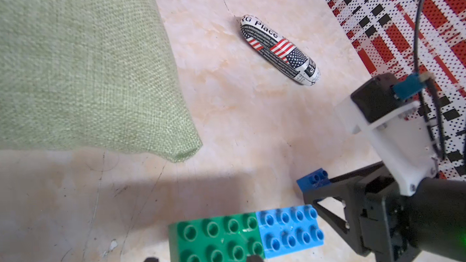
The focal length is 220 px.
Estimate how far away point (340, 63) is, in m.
0.480
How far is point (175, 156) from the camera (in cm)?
14.6
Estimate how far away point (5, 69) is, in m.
0.097
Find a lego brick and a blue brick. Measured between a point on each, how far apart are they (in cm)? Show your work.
Lego brick: at (212, 245), depth ≈ 14.3 cm
Blue brick: at (316, 179), depth ≈ 27.4 cm
Gap across the image ≈ 13.8 cm
Depth gap = 27.4 - 14.3 = 13.1 cm
Distance = √(gap across the image² + depth gap²) = √(13.8² + 13.1²) = 19.0 cm
